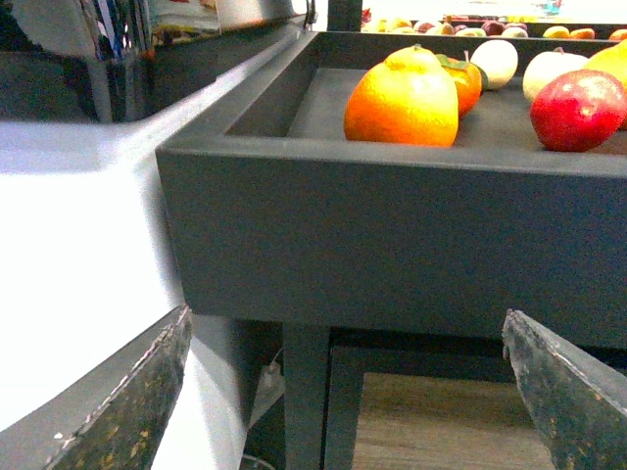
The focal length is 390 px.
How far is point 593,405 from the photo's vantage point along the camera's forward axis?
7.2 centimetres

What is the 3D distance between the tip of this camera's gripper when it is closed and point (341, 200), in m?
0.09

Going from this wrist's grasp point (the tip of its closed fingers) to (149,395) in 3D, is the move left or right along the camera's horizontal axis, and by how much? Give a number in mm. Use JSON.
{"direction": "left", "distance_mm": 42}

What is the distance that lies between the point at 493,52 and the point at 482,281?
522mm

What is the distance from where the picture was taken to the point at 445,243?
0.637ft

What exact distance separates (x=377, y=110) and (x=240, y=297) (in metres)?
0.16

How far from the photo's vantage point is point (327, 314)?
0.727ft

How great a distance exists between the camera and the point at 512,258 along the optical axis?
19.5 cm

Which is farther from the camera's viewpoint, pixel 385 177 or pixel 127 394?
pixel 385 177

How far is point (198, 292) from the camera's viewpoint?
0.22m

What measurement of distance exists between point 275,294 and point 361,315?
1.96 inches

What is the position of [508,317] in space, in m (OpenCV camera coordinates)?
(0.050, 0.020, 0.099)

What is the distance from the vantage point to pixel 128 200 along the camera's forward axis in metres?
0.19

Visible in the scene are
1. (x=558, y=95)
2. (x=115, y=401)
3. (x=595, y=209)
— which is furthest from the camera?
(x=558, y=95)

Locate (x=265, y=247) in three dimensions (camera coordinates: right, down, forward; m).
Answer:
(-0.025, 0.004, 0.202)

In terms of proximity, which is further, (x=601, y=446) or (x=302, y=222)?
(x=302, y=222)

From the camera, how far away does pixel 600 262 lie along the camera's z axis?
19.1cm

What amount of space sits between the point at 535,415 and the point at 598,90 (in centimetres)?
32.0

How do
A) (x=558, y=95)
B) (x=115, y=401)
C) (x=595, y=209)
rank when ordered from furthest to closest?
(x=558, y=95), (x=595, y=209), (x=115, y=401)

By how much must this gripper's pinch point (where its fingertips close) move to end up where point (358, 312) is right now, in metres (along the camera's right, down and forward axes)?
(0.016, 0.020, 0.117)

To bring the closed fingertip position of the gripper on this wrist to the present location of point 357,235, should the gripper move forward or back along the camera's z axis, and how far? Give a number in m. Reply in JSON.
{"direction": "forward", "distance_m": 0.093}

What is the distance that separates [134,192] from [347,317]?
0.13m

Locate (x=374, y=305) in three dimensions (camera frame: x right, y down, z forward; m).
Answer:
(0.034, 0.037, 0.216)

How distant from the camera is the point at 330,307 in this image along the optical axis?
8.62 inches

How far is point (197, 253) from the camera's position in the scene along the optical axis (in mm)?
207

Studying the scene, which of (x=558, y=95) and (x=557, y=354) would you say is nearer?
(x=557, y=354)

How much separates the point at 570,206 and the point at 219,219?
166mm
